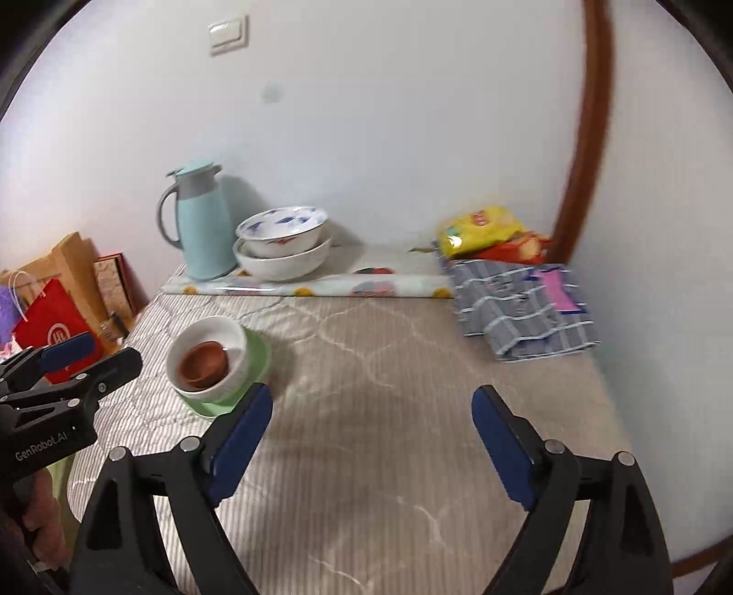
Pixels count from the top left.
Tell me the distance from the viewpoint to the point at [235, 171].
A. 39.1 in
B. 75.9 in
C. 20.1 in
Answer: C. 20.1 in
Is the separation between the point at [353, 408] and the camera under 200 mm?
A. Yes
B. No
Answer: B. No
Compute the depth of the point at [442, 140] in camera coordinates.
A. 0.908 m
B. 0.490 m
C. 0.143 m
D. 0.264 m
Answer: B. 0.490 m
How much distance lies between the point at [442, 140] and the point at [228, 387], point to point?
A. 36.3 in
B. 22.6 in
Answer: B. 22.6 in
